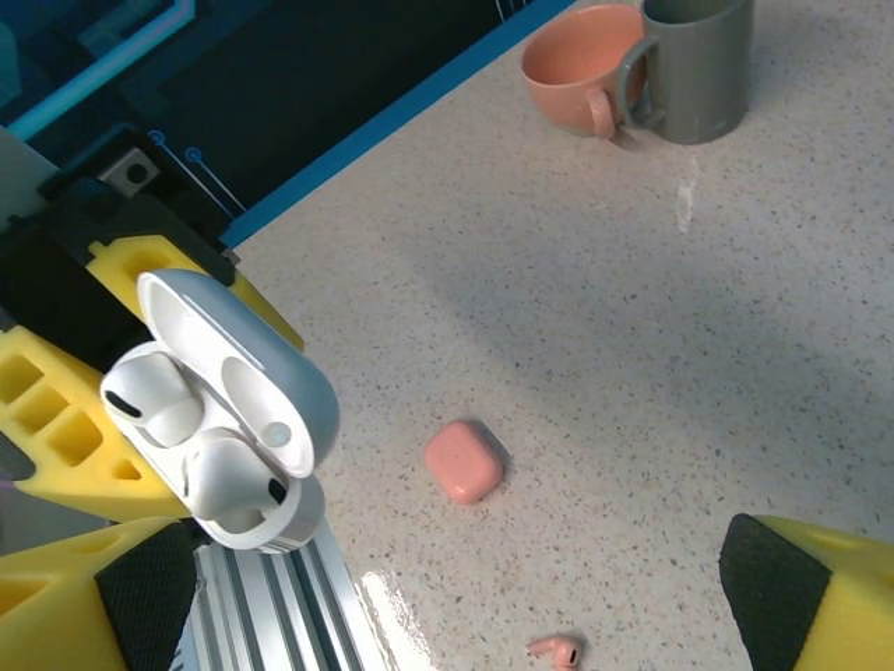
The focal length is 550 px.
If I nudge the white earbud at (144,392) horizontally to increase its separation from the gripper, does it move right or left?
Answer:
left
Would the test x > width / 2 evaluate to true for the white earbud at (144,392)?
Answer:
no
